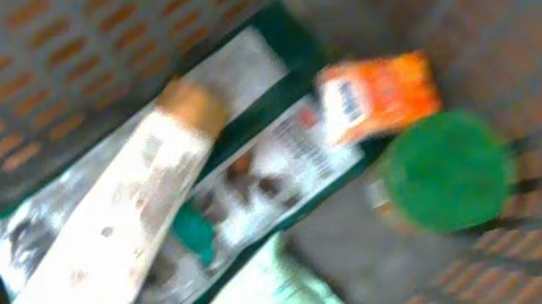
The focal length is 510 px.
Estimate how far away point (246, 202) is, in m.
0.348
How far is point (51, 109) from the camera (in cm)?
31.7
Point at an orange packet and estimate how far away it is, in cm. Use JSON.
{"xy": [377, 92], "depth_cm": 34.3}
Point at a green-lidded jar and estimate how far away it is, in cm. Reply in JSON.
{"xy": [440, 180], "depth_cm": 28.6}
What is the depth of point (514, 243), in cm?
29.8
